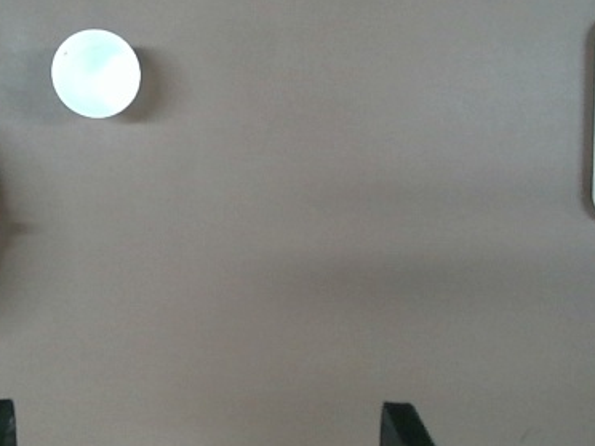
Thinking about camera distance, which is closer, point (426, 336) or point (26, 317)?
point (26, 317)

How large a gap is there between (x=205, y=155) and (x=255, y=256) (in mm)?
117

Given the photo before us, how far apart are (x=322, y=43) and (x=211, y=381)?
37.1cm

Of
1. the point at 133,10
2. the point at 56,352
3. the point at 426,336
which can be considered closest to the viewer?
the point at 133,10

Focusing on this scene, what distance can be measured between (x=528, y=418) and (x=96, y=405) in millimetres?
473

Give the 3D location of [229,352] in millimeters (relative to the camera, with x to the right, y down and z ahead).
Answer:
(-73, 137, 661)

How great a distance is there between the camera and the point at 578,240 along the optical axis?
0.695 meters

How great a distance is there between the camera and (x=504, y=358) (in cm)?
70.3

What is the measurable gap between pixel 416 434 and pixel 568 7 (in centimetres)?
63.8

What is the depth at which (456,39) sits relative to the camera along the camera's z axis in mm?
646

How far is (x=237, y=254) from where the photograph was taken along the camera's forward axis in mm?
647

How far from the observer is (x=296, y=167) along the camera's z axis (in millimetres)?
642

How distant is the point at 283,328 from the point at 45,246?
264 millimetres

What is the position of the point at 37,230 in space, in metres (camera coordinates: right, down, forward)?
(-0.268, 0.008, 0.616)

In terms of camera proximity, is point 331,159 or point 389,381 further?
point 389,381

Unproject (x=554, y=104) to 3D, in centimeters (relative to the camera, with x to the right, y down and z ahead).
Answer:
(26.6, -12.4, 67.0)

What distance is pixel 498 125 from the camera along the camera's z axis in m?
0.665

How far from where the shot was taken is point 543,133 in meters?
0.673

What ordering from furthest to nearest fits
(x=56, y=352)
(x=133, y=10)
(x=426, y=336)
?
(x=426, y=336)
(x=56, y=352)
(x=133, y=10)

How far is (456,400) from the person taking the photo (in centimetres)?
70.3

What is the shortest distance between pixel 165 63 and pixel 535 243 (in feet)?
1.422

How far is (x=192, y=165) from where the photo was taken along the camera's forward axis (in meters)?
0.628
